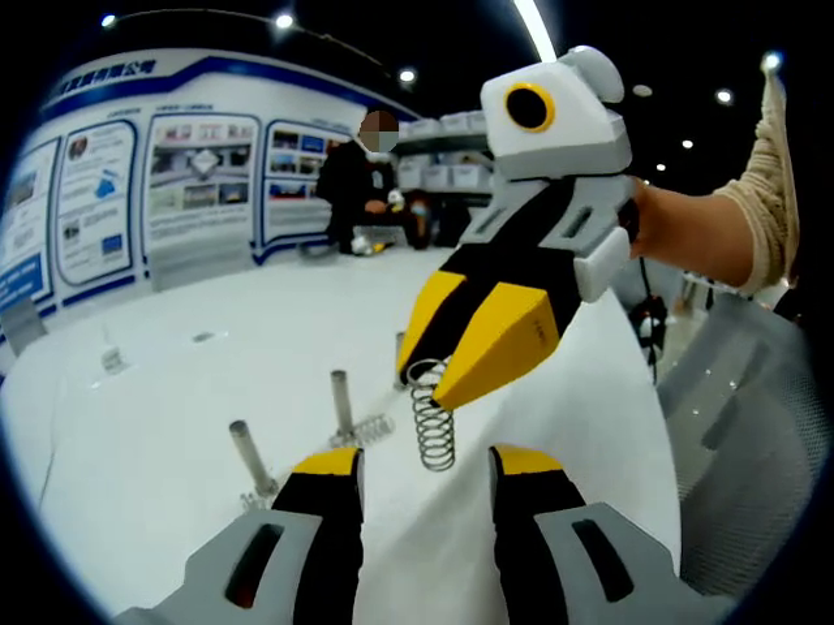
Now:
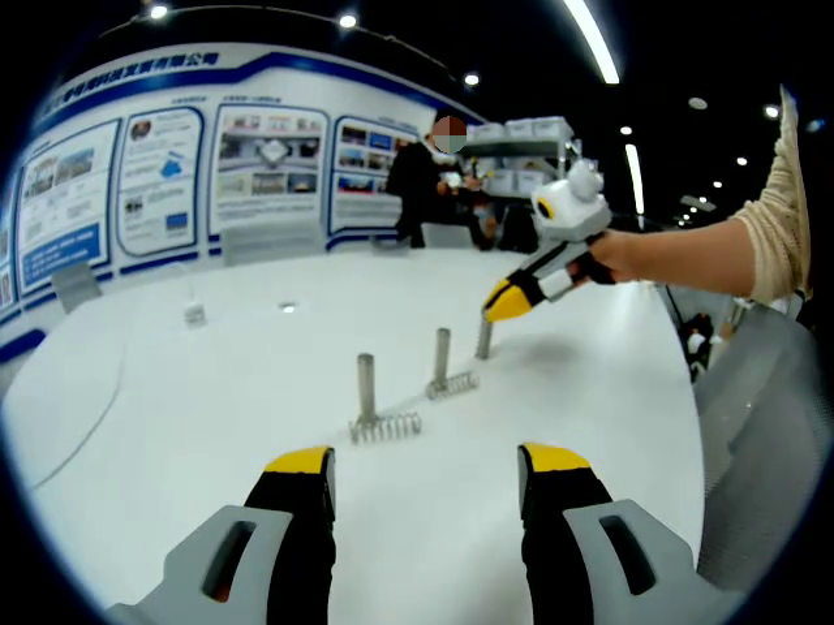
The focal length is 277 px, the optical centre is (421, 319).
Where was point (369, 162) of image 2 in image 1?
[301, 166]
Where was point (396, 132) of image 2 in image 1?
[329, 133]
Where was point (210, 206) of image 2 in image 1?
[143, 225]
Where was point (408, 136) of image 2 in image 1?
[341, 136]
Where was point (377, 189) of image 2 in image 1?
[309, 194]
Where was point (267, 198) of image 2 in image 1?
[199, 212]
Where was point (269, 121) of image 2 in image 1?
[200, 130]
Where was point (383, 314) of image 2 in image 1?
[298, 340]
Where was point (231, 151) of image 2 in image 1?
[163, 165]
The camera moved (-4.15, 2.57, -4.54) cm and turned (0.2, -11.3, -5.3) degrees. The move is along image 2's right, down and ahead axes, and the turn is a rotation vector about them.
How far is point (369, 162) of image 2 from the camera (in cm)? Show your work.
Match in image 1: (301, 166)
Lens distortion: too large to triangulate
Depth by eye ≈ 220.1 cm
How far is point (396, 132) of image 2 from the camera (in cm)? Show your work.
Match in image 1: (329, 133)
Lens distortion: too large to triangulate
Depth by eye ≈ 225.7 cm
